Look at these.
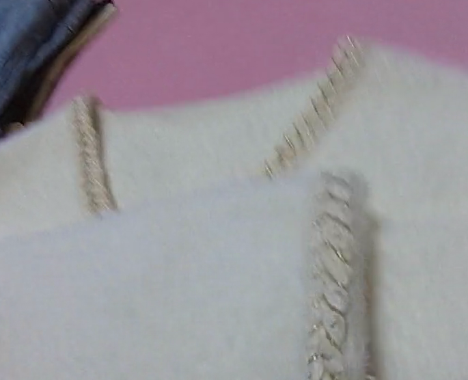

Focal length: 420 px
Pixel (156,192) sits 23 centimetres from the camera.
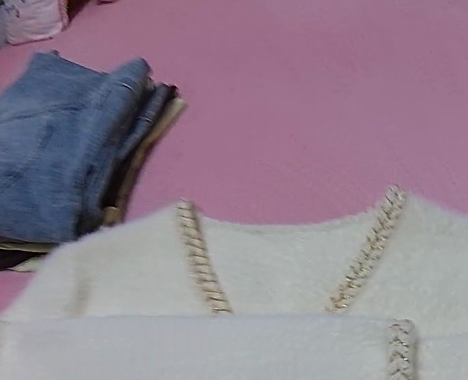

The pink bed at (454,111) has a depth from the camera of 43 centimetres.
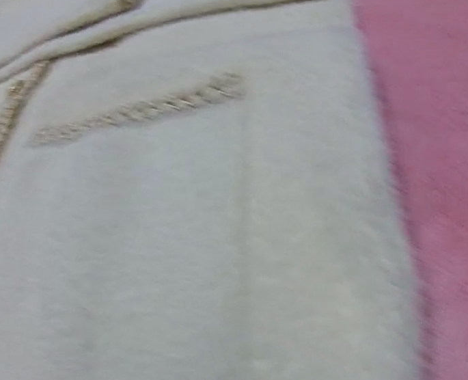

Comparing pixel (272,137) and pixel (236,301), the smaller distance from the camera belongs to pixel (236,301).
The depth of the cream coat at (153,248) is 19 centimetres.
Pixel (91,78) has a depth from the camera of 32 centimetres.
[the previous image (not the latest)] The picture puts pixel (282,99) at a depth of 51 centimetres.
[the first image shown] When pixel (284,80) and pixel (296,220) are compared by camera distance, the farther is pixel (284,80).
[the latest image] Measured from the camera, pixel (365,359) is 14 centimetres away.
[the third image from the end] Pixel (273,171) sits 21 centimetres from the camera.
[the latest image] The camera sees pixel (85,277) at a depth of 20 centimetres.
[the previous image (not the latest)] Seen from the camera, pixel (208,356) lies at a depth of 29 centimetres.
